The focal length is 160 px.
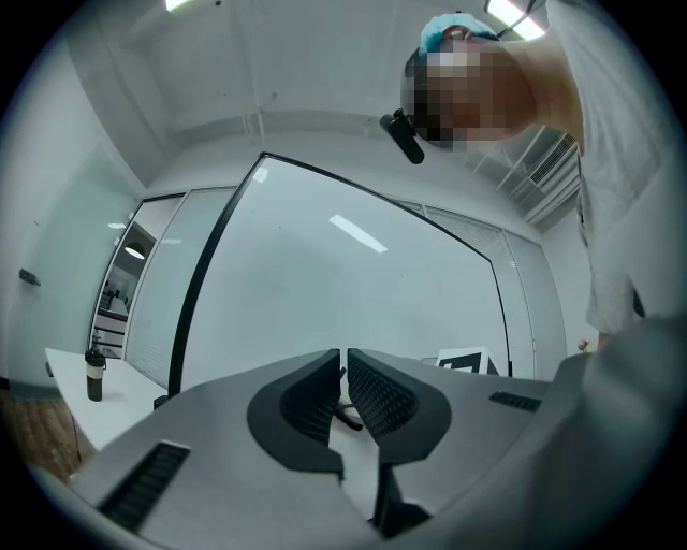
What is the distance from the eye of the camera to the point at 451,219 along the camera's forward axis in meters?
1.274

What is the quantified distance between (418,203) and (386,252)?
3.756 ft

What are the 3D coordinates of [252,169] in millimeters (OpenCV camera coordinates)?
(-218, -251, 319)

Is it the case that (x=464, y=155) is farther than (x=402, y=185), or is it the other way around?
(x=464, y=155)

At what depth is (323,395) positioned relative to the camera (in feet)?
0.271

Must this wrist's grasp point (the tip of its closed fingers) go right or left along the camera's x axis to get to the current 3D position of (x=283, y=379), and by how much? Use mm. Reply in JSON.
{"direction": "left", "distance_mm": 36}

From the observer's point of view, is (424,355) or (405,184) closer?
(424,355)

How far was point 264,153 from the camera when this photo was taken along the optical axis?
13.87 inches

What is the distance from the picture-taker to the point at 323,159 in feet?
4.477

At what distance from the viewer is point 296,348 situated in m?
0.241

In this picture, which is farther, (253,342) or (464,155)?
(464,155)

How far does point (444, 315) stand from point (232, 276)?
1.708 ft

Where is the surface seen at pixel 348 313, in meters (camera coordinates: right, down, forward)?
(0.009, 0.074, 0.299)

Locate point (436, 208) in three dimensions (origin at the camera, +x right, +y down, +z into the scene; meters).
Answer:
(0.823, -0.577, 1.270)

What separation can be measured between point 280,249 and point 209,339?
0.191 meters

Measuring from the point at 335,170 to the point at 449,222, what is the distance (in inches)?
44.17

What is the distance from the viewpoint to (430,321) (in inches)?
15.11

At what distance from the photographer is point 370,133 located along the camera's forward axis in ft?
5.208

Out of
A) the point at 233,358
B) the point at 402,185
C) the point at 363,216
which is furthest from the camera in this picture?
the point at 402,185

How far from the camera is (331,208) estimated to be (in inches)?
14.71

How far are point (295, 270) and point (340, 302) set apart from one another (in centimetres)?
10.2

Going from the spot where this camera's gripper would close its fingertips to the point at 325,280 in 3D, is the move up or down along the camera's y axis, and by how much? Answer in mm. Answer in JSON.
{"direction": "up", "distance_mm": 40}

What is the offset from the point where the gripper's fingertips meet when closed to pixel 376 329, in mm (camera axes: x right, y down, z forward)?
(57, 58, 202)

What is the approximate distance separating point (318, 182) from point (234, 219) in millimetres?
232

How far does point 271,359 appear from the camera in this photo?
0.219m

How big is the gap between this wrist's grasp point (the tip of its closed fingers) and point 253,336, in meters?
0.187

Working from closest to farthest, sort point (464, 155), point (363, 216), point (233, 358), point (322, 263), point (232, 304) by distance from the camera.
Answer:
point (233, 358) < point (232, 304) < point (322, 263) < point (363, 216) < point (464, 155)
